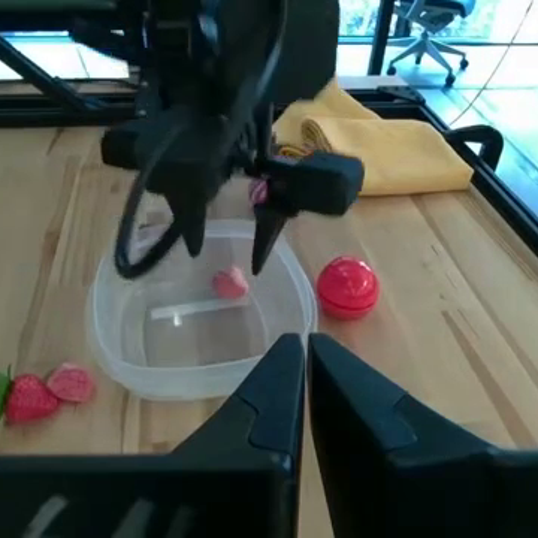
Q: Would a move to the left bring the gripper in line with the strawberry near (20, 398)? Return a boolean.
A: true
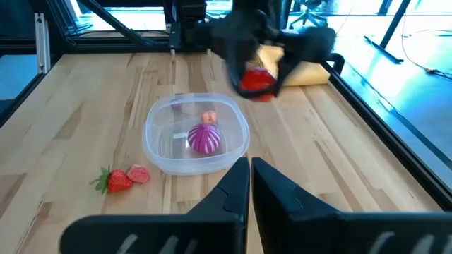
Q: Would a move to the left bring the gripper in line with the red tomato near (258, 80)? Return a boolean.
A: false
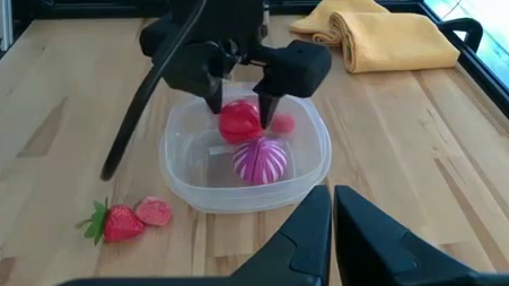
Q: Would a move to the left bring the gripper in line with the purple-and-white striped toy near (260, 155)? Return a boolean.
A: true
